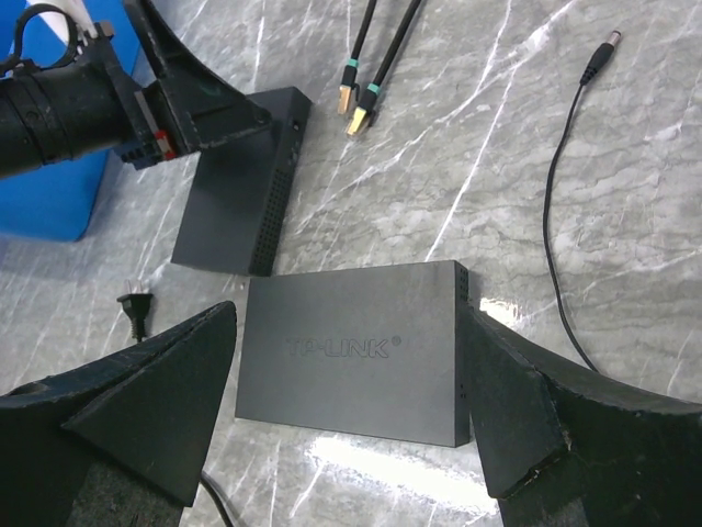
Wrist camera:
fingertips—the barrel plug at x=602, y=49 distance? (in centimetres) Roughly is fine. Leave out the unit.
22
I need the distance from the fingertips to the flat black box marked TP-LINK at x=351, y=358. (in centimetres) Roughly is fine. Leave out the unit.
12
